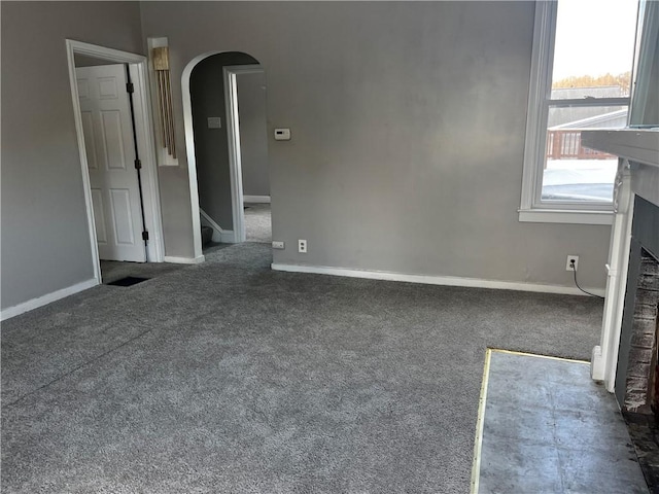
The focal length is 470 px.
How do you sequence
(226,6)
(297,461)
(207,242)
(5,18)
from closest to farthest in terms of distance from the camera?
(297,461) → (5,18) → (226,6) → (207,242)

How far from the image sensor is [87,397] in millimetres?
2324

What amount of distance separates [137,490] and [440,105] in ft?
10.7

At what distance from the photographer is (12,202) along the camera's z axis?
339 cm

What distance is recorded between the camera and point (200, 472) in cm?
180

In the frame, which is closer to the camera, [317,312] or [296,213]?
[317,312]

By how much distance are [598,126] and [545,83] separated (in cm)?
50

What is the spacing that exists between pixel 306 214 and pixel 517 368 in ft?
7.69

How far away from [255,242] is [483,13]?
11.3 ft

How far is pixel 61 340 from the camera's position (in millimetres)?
3004

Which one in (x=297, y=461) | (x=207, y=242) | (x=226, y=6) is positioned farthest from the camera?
(x=207, y=242)

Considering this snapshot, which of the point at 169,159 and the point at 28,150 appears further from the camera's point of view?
the point at 169,159

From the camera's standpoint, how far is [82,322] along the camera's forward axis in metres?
3.29

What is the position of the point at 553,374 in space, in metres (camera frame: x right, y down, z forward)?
(1.17, 0.67, 2.49)

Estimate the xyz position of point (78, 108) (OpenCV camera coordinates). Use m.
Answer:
(-2.06, -1.14, 3.91)

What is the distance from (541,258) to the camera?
3.77 meters

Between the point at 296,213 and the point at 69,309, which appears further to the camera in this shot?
the point at 296,213

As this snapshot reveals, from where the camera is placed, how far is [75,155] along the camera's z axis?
3.88m

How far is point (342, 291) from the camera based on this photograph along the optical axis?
12.7 ft

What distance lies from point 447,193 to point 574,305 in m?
1.26

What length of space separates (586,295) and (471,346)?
1431 millimetres

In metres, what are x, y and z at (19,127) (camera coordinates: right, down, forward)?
(-2.22, -0.86, 3.40)

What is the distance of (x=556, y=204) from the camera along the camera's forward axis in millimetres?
3682
